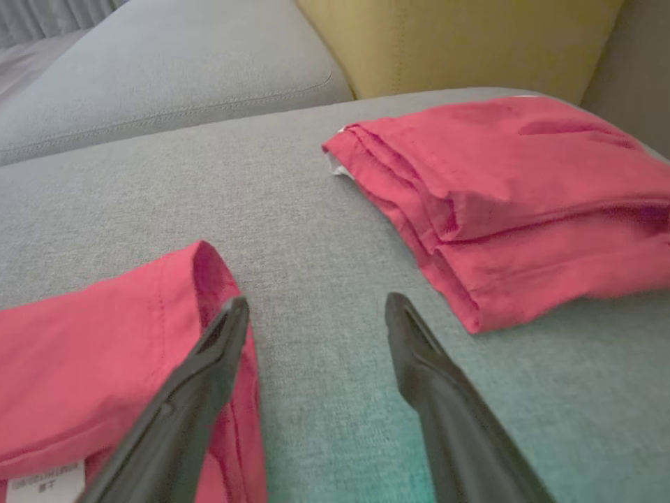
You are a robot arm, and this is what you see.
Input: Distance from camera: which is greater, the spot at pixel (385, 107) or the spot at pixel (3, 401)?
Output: the spot at pixel (385, 107)
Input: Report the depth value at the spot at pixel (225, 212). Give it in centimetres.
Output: approximately 19.9 cm
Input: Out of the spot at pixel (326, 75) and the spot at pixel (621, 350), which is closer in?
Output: the spot at pixel (621, 350)
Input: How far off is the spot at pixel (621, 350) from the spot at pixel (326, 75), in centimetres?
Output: approximately 47.7 cm
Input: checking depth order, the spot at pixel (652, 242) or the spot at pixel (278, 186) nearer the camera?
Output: the spot at pixel (652, 242)
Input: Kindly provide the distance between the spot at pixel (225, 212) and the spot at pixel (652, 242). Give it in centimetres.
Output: approximately 19.8 cm
